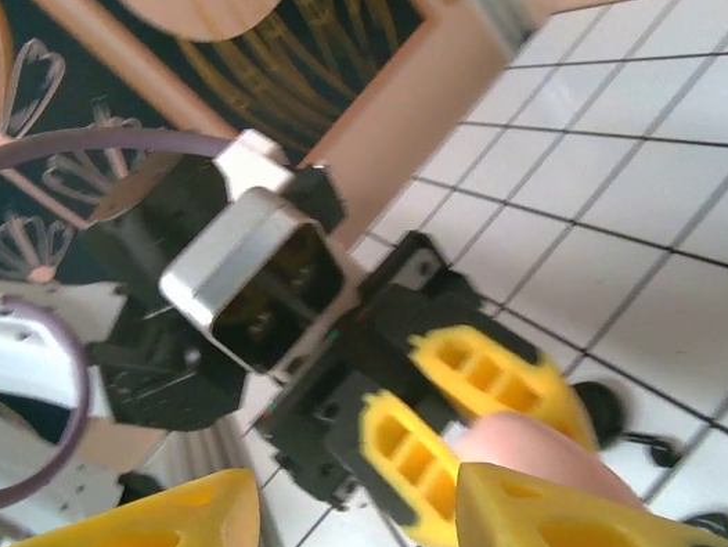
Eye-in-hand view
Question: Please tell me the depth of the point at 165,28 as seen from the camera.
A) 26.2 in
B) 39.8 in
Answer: A) 26.2 in

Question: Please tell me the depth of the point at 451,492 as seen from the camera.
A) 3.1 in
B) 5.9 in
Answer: B) 5.9 in

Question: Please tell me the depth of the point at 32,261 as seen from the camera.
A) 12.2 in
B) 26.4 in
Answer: B) 26.4 in

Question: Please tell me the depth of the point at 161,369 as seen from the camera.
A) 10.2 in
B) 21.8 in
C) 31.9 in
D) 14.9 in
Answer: A) 10.2 in

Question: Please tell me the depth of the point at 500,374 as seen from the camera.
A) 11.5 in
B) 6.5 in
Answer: B) 6.5 in

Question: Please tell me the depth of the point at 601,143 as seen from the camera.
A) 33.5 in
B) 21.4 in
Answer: B) 21.4 in

